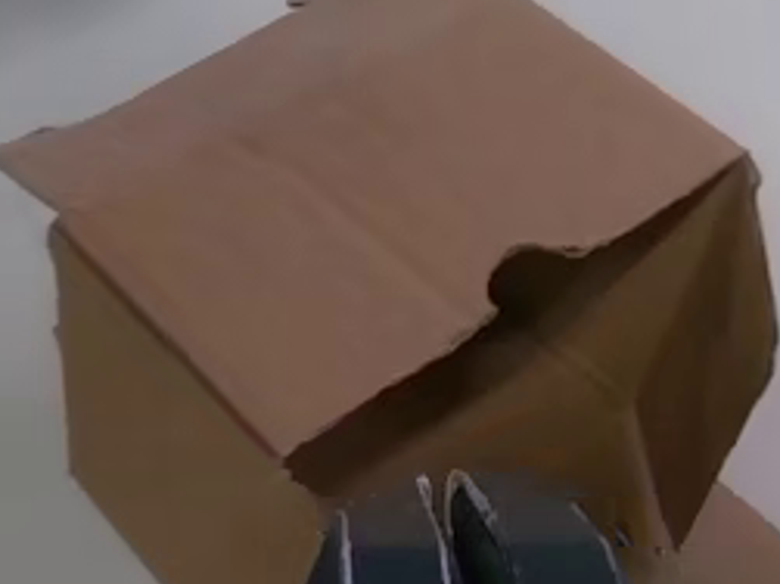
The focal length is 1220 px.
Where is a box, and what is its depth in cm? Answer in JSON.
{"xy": [405, 237], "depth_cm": 19.4}
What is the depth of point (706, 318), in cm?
21.0
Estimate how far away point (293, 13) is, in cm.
23.7
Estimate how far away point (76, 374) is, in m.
0.22
